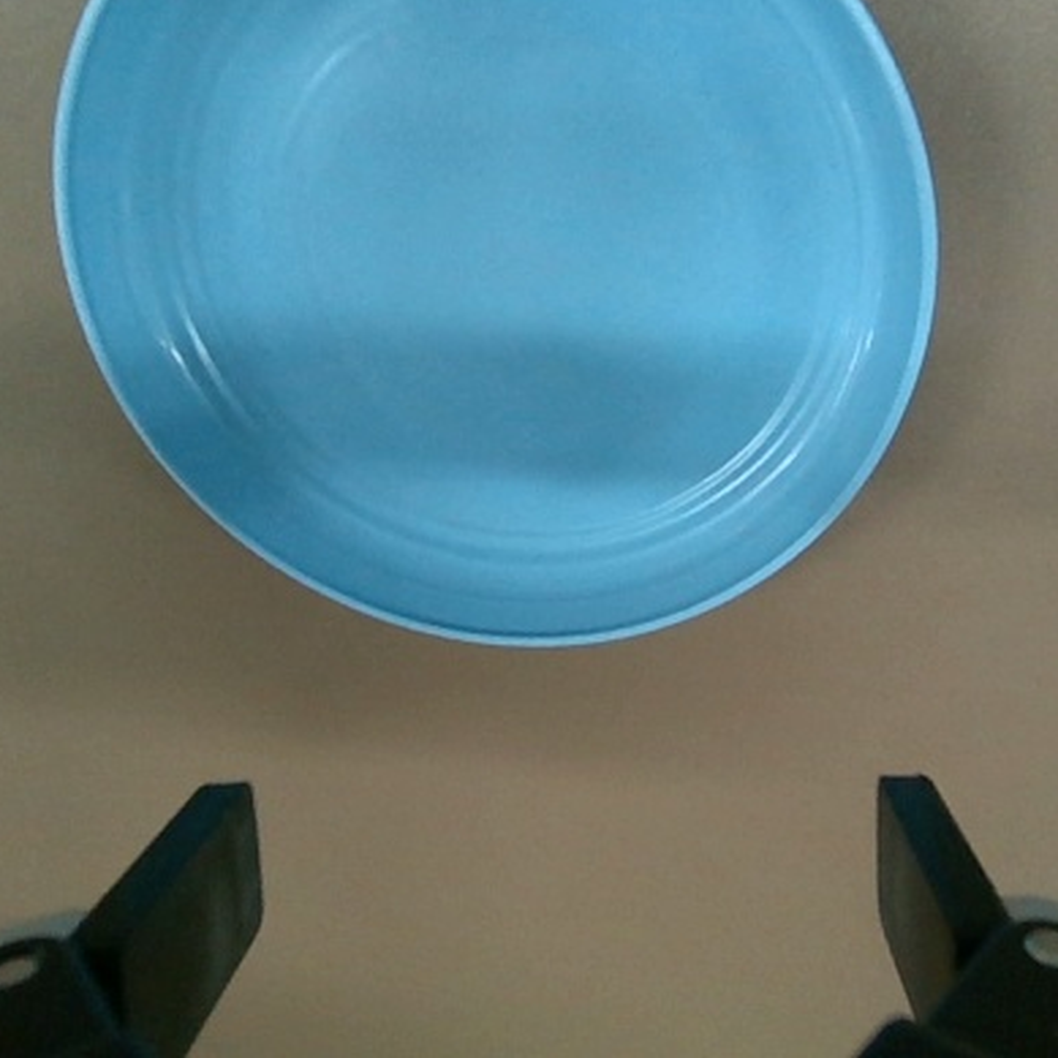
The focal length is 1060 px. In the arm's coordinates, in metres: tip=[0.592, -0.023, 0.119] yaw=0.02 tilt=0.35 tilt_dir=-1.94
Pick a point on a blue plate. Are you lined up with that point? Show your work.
Blue plate: at (490, 175)
Going straight down, the gripper lands at: (653, 453)
Offset right in the image ≈ -0.038 m
Offset up in the image ≈ 0.070 m
Image right, in the arm's axes = (cos(yaw), sin(yaw)) = (cos(0.02), sin(0.02)) = (1.000, 0.020)
Image up, in the arm's axes = (-sin(yaw), cos(yaw)) = (-0.020, 1.000)
Move = offset right × image right + offset up × image up = -0.038 × (1.000, 0.020) + 0.070 × (-0.020, 1.000) = (-0.039, 0.069) m
Target = tip + move = (0.592, -0.023) + (-0.039, 0.069) = (0.553, 0.046) m
Length of the move = √((-0.039)² + 0.069²) = 0.079 m
Lined up (within 0.02 m)? 0.079 ≥ 0.02, so no
